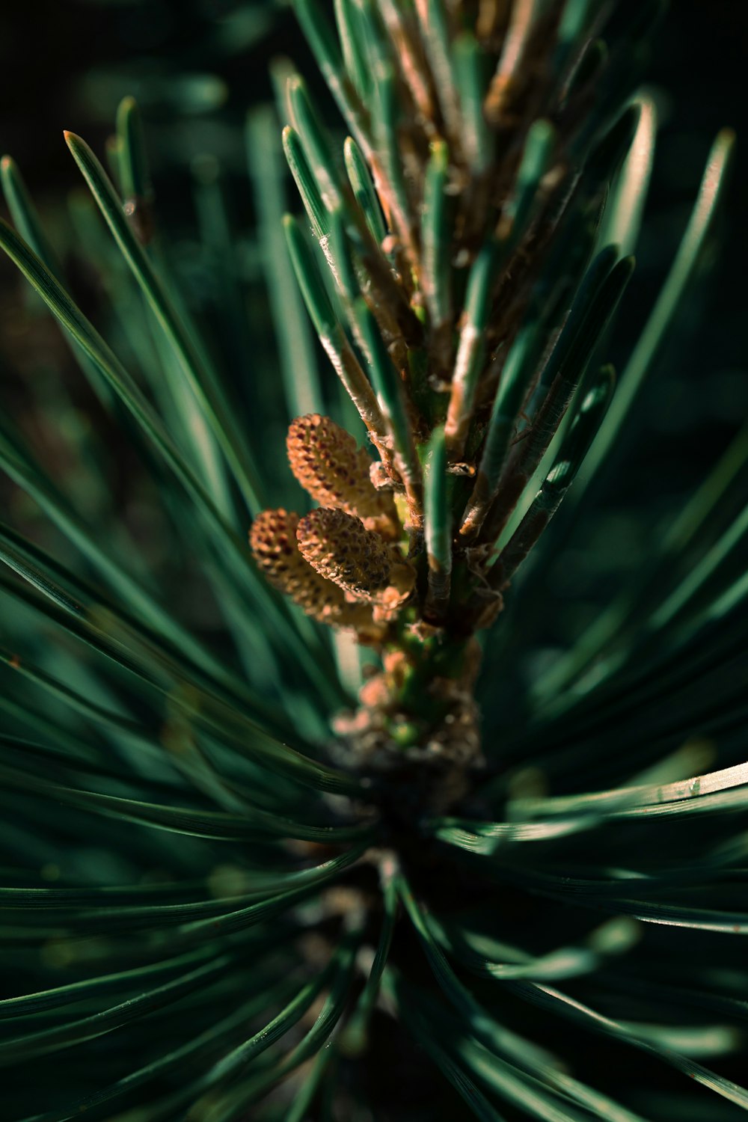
What is the true length of the young pine cone at (x=302, y=574), not its size in pixels?
1.3 centimetres
I'd like the distance from the camera to the young pine cone at (x=302, y=574).
11.1 centimetres
